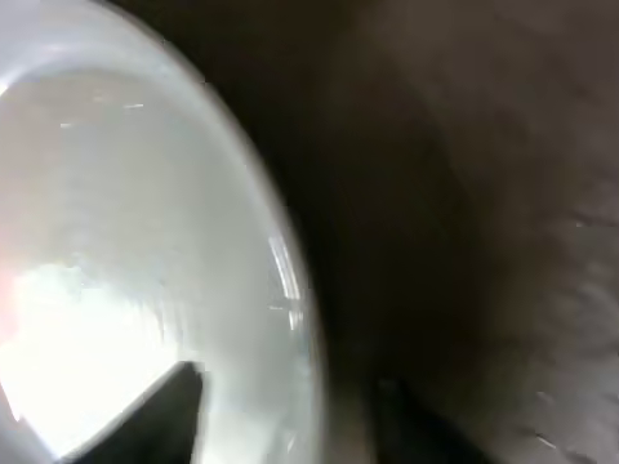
Would you say point (120,191) lies more than 6.1 cm from where the camera is?
=> yes
Work out how far the plate seen at (96,219) is from point (120,191).
=> 1.5 cm
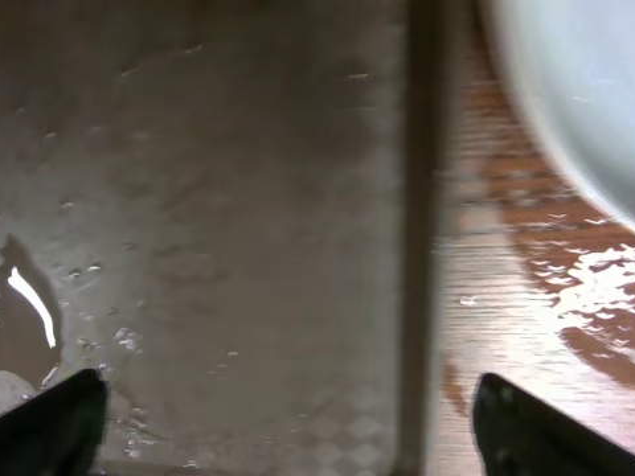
Would you say the plates seen at (615,91) lies more than 6 cm from where the camera is?
=> yes
Work out how far point (143,89) is from the plates seen at (615,91).
=> 13.6 cm
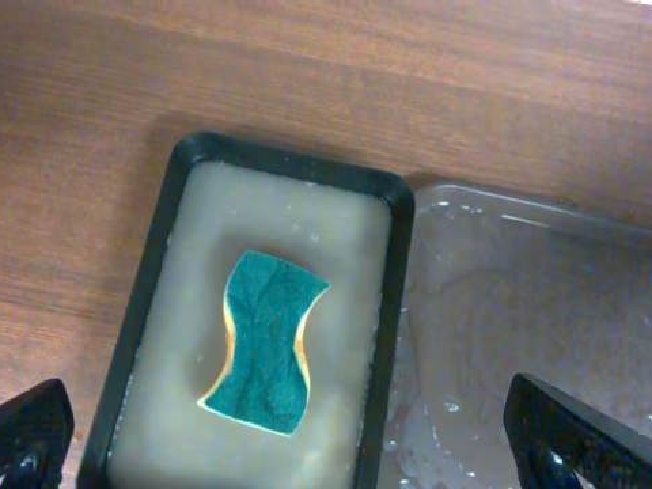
Would you say the sponge seen at (265,341) lies more than 20 cm from where the camera is?
=> yes
Work out how far the sponge seen at (265,341) is from point (10,213).
=> 22.9 cm
